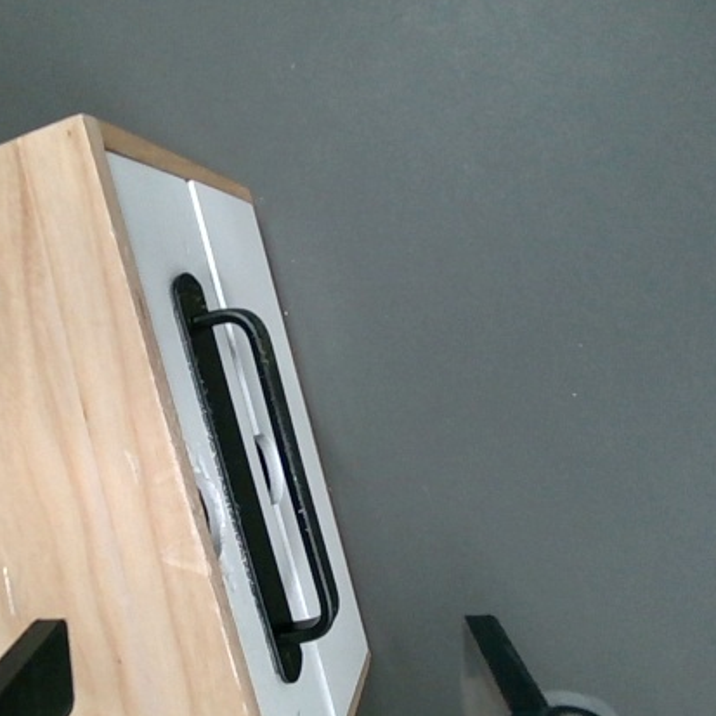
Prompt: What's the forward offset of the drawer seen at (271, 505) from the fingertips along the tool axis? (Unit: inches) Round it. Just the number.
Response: 7

